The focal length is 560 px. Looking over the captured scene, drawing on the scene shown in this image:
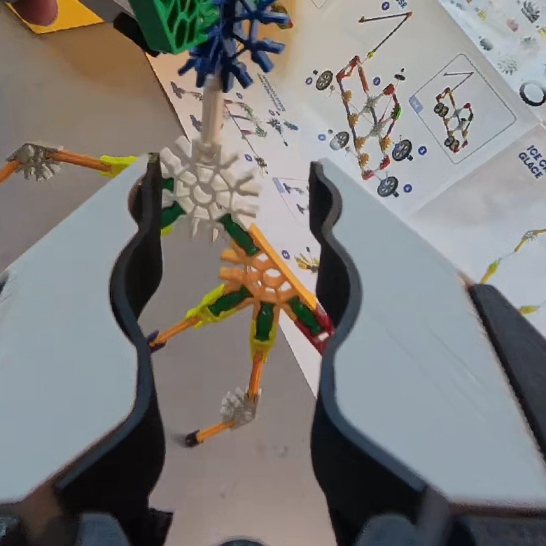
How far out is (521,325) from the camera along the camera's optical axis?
0.090 m

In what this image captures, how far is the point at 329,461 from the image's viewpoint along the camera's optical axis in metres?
0.078

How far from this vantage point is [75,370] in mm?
78

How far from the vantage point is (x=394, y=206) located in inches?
17.63

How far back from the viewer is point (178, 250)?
0.301 m

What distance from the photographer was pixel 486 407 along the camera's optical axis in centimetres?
7.7

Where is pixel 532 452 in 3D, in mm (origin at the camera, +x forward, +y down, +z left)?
(72, 21, -31)

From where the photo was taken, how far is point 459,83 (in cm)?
41.4

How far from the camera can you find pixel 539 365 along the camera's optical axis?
8.4 cm

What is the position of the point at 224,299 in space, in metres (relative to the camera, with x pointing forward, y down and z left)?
(0.193, 0.008, 0.017)

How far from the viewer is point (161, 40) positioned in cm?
11.8
